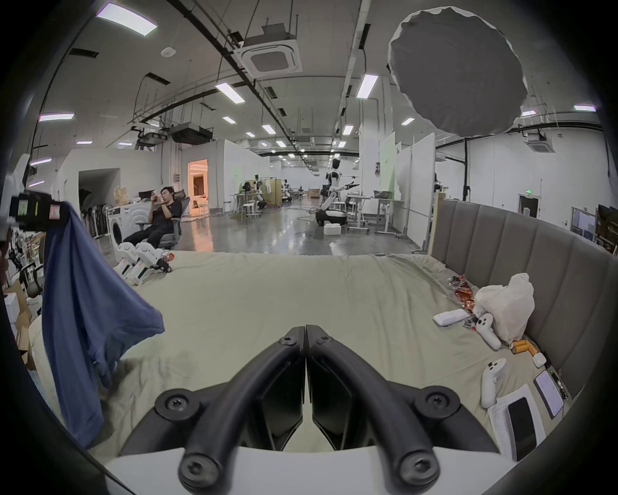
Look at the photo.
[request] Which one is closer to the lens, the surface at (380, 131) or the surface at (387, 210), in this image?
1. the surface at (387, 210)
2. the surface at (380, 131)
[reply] 1
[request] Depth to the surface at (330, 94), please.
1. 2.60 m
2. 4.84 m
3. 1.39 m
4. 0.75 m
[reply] 2
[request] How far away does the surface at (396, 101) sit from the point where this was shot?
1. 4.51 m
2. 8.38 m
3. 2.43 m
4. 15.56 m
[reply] 1
